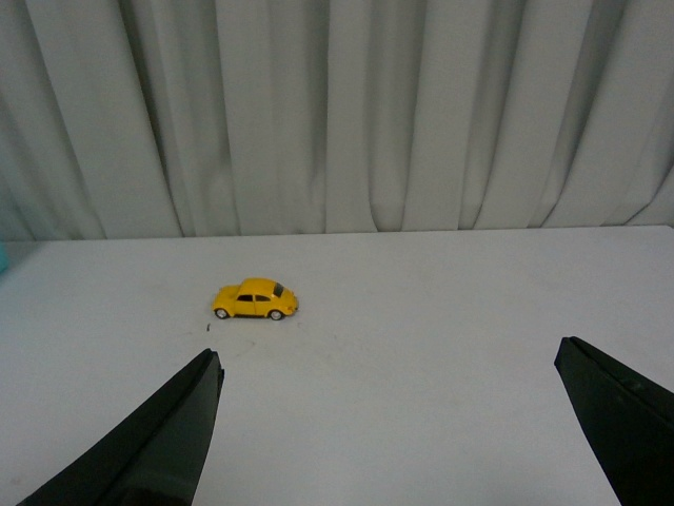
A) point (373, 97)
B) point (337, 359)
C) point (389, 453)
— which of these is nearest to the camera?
point (389, 453)

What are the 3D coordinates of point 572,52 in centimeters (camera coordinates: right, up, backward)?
(30.0, 26.2, -52.9)

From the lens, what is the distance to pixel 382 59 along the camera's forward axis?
0.535 m

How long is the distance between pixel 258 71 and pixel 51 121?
0.297 metres

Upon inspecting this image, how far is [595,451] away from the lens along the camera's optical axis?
8.7 centimetres

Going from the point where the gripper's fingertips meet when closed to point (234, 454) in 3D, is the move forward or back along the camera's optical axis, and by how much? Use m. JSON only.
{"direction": "forward", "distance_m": 0.259}

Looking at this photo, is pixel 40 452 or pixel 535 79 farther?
pixel 535 79

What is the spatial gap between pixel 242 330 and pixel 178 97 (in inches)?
12.21

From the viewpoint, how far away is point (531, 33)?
0.513 metres

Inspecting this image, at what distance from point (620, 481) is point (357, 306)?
1.506 feet

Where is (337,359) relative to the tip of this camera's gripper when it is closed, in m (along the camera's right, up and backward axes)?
(-0.008, -0.088, -0.355)

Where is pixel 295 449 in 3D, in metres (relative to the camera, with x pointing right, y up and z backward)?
(-0.036, -0.166, -0.362)

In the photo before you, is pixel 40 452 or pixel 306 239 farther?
pixel 306 239

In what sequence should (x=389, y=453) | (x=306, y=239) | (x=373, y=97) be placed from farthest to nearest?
1. (x=306, y=239)
2. (x=373, y=97)
3. (x=389, y=453)

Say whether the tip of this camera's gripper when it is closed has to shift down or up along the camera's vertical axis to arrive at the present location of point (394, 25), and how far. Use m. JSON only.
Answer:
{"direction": "up", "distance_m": 0.311}

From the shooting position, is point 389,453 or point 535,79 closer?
point 389,453

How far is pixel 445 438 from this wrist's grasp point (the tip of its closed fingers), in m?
0.316

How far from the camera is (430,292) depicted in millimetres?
569

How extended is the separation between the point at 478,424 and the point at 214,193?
472 millimetres

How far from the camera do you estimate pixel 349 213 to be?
2.076 feet

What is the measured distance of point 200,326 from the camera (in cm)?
50.7

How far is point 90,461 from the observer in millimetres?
69

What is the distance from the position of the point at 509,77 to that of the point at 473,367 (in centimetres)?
38.5

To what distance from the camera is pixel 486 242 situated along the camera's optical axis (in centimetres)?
69.3

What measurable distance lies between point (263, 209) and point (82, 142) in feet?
0.847

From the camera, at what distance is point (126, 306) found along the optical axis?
54.8 cm

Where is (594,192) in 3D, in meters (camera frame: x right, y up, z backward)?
(0.393, 0.101, -0.636)
